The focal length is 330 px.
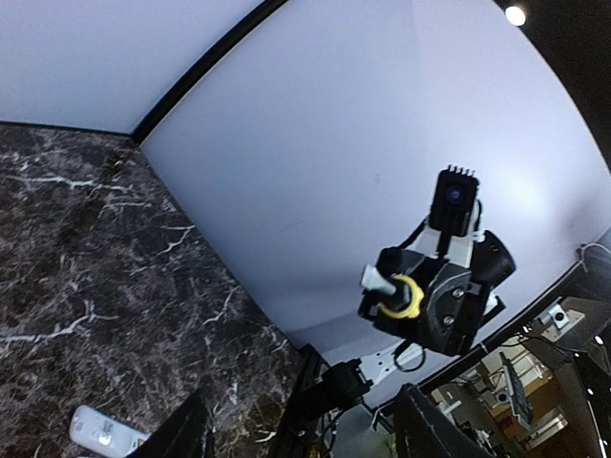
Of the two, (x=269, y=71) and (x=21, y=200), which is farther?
(x=269, y=71)

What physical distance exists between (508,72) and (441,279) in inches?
28.19

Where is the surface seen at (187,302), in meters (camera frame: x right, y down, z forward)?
(-0.194, 0.129, 0.551)

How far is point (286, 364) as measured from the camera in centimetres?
66.9

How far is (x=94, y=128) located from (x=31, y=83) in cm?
25.2

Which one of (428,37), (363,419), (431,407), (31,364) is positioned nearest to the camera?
(431,407)

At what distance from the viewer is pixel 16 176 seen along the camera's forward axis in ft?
1.205

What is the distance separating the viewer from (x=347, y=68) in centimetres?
69.7

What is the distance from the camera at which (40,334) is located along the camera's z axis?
28.1 cm

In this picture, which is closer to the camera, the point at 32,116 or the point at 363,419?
the point at 32,116

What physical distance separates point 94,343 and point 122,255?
7.11 inches

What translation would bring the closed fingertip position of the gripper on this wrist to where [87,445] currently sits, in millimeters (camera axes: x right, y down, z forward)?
(-216, 164, 142)

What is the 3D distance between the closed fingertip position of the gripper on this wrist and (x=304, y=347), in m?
0.755

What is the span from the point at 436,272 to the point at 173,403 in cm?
37.6

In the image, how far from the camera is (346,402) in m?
0.538

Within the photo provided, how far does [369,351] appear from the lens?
79.5 cm

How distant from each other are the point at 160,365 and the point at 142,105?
2.086ft

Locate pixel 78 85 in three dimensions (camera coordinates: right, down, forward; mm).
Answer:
(-430, -285, 502)

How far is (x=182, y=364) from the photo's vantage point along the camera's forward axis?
44.4 centimetres

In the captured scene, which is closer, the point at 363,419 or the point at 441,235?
the point at 441,235

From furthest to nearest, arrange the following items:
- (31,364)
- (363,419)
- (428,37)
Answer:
1. (363,419)
2. (428,37)
3. (31,364)

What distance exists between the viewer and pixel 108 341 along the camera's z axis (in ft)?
1.187

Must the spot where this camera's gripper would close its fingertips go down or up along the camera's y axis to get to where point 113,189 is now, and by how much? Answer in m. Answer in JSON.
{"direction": "up", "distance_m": 0.134}

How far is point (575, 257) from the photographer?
63.6cm

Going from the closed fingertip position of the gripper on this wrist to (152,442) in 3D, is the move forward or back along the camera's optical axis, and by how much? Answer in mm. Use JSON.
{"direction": "back", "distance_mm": 32}

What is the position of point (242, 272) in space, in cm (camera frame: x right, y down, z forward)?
(-14.1, 10.8, 82.7)

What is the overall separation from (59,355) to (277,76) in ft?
2.352
